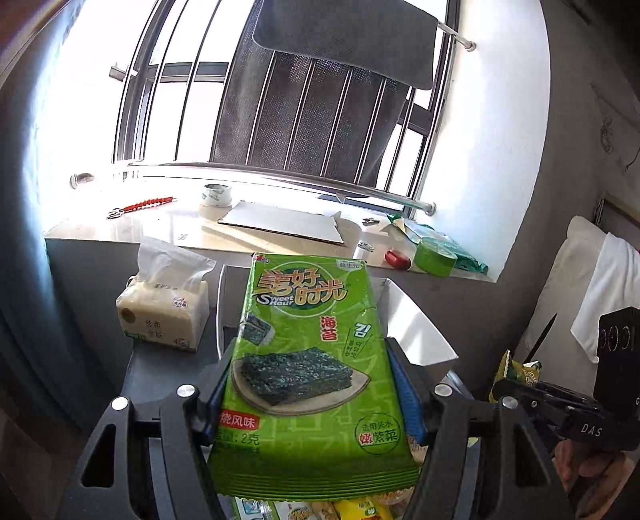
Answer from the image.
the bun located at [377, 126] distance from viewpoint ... no bun in view
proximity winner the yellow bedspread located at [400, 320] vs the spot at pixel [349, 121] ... no yellow bedspread visible
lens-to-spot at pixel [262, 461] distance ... 64 mm
